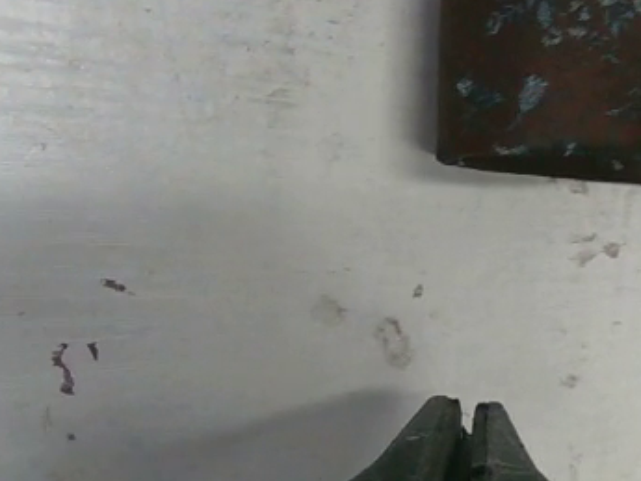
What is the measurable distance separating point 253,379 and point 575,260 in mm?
83

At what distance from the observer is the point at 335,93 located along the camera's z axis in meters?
0.16

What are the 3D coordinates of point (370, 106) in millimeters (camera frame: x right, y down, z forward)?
(11, -26, 165)

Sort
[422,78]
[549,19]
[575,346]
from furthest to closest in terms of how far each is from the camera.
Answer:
1. [575,346]
2. [422,78]
3. [549,19]

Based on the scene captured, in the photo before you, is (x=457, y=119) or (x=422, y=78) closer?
(x=457, y=119)

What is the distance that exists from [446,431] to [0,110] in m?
0.09

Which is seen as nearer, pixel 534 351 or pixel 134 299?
pixel 134 299

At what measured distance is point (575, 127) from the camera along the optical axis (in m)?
0.14

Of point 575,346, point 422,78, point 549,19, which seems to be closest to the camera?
point 549,19

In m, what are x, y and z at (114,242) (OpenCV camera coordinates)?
(-0.034, 0.001, 0.148)

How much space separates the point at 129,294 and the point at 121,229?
0.037ft

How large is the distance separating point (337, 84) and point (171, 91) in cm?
3.1

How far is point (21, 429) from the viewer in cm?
14.4

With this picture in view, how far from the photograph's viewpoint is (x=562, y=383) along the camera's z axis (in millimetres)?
190

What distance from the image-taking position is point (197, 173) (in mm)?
152

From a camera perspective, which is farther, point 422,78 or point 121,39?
point 422,78

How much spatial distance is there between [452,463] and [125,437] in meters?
0.06

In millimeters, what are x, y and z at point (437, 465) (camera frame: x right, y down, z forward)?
(15, 30, 104)

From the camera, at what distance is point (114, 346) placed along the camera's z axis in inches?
5.85

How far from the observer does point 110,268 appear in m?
0.15

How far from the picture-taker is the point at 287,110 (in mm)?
158

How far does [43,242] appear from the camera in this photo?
0.471ft
